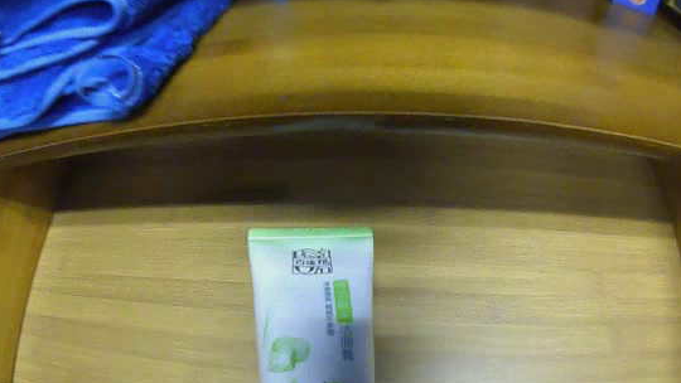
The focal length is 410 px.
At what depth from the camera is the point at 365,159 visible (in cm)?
27.5

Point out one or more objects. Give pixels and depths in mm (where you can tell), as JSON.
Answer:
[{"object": "green top band", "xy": [312, 233]}, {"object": "folded blue towel", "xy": [75, 47], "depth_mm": 145}, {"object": "wooden countertop", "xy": [465, 59], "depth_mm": 166}, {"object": "pulled-out wooden drawer", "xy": [516, 343], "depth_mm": 201}]

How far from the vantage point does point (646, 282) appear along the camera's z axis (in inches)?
8.29

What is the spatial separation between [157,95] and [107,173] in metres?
0.167

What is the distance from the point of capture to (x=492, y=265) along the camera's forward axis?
227 mm

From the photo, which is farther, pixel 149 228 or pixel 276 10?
pixel 149 228

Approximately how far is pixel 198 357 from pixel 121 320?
0.212 feet

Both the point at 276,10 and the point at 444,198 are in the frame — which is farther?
the point at 444,198

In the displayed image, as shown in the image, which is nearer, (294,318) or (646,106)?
(294,318)

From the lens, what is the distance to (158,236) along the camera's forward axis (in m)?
0.261

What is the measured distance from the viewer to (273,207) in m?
0.263

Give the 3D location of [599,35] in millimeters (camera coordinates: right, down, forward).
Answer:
(144, -113, 185)

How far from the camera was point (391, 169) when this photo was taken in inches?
10.57

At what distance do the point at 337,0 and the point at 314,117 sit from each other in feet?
0.371

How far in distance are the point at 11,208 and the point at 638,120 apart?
37.9cm

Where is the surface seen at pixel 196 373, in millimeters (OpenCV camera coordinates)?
(-86, 119, 209)

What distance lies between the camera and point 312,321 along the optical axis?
114mm

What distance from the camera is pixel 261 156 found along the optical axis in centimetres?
28.6
